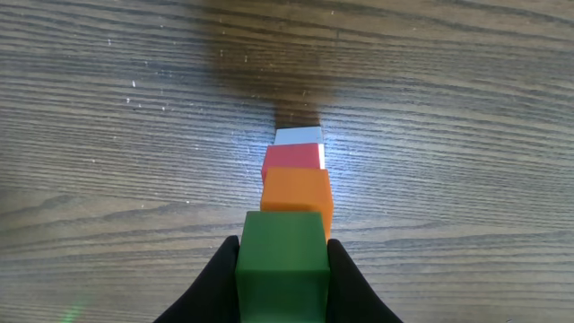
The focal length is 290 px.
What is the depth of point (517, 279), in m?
0.22
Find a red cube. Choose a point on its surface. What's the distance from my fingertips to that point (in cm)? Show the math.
Where the fingertips would meet: pixel (286, 255), depth ≈ 9.9 cm
Red cube: pixel (291, 159), depth ≈ 13.4 cm
Ahead = object depth − fingertip depth = 13.4 − 9.9 = 3.5 cm
Right of the fingertips ≈ 0.3 cm
Down from the fingertips ≈ -3.3 cm
Distance = √(ahead² + right² + down²) = √(3.5² + 0.3² + (-3.3)²) = 4.8 cm
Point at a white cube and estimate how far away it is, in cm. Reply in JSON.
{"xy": [298, 137], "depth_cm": 16.1}
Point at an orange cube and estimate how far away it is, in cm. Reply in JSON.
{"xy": [298, 192], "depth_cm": 10.8}
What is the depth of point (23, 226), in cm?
21.7
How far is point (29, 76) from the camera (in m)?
0.17
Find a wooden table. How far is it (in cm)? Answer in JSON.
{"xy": [108, 135], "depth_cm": 18.0}
